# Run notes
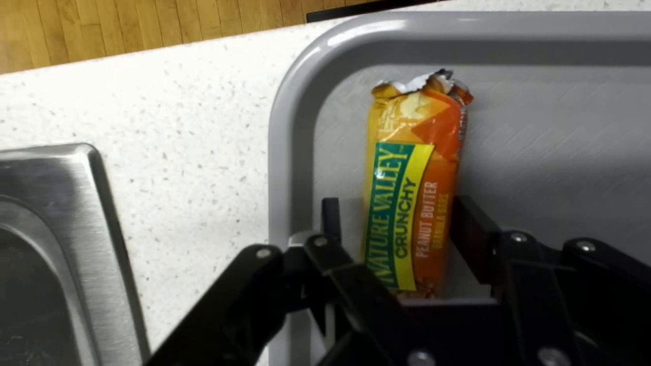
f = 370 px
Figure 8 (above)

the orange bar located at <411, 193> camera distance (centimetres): 16
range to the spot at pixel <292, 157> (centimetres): 18
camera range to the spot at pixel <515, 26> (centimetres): 16
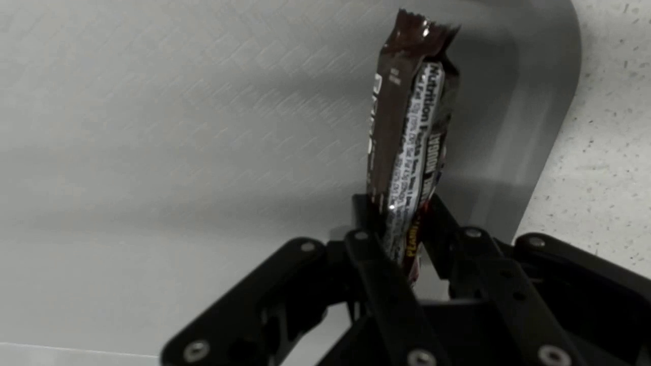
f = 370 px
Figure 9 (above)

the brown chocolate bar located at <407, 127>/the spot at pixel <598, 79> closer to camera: brown chocolate bar located at <407, 127>
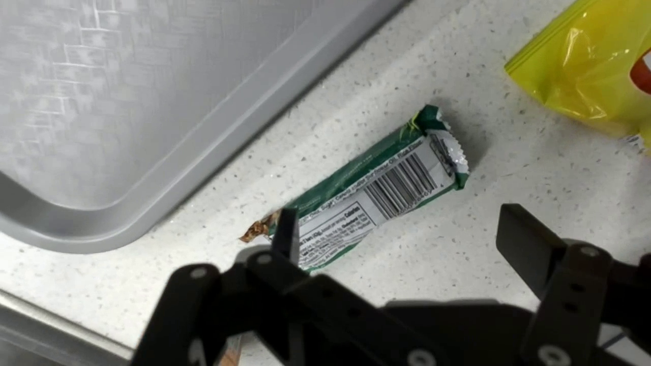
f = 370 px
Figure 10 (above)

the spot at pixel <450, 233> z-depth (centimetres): 24
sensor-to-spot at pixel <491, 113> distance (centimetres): 20
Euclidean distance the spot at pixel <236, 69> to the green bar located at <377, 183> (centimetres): 9
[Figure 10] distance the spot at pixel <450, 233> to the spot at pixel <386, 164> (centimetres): 8
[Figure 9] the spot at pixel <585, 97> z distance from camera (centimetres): 19
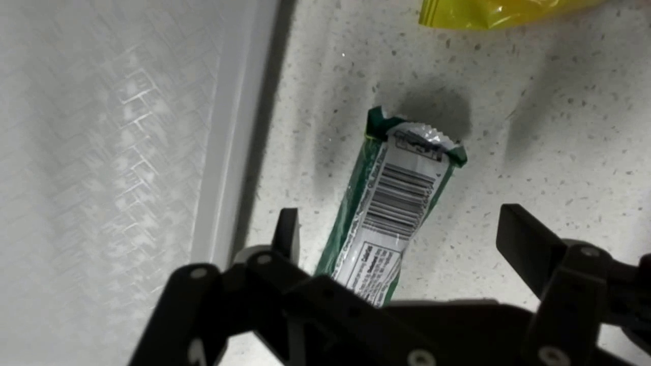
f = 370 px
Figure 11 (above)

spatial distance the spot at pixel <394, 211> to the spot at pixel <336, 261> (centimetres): 4
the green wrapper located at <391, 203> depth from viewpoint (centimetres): 17
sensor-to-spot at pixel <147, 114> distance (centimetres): 17
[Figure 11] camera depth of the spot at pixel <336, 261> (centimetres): 18
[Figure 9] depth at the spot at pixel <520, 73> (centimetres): 18
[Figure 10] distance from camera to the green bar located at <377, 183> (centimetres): 19
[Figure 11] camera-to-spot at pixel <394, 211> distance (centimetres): 17
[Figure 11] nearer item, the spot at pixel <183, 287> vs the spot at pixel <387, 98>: spot at pixel <183, 287>
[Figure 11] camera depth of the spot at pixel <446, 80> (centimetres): 18
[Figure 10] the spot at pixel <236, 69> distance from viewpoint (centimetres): 18
